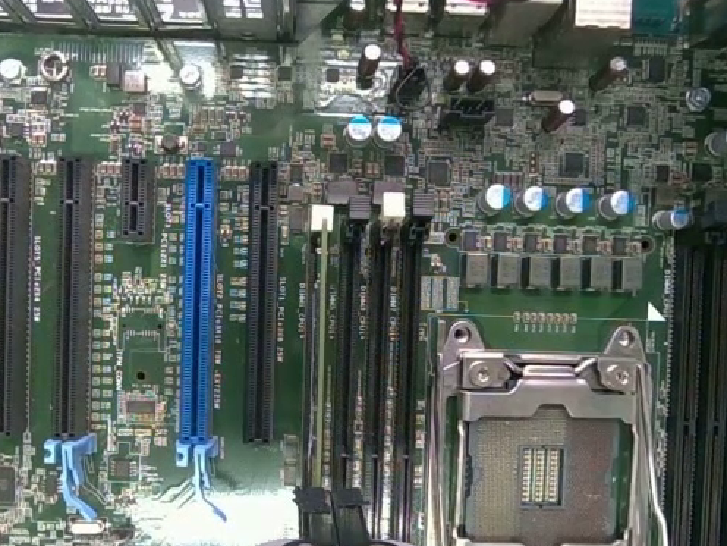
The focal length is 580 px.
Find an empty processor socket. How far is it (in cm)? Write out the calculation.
Location: (544, 473)
Edge pixels: (448, 447), (652, 450)
Span in the image = √((652 - 448)² + (450 - 447)²) = 204 px
Real span ≈ 7.0 cm
Distance = focal length · real span / span in the image = 580 · 7.0 / 204 = 19.9 cm
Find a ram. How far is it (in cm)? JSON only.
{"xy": [315, 363], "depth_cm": 19.2}
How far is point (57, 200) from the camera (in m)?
0.189
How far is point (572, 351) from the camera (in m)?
0.194
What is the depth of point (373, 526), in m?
0.192
